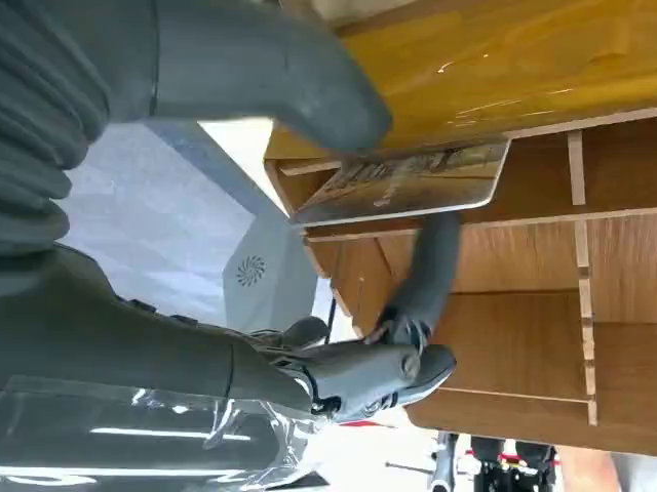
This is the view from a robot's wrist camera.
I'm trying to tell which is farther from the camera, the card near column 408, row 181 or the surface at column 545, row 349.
the surface at column 545, row 349

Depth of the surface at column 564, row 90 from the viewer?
Approximately 11.5 centimeters.

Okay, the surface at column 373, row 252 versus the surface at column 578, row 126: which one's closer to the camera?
That's the surface at column 578, row 126.

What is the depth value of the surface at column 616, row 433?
Maybe 19.4 centimeters.

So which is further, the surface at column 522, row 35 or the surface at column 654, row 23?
Farther: the surface at column 522, row 35

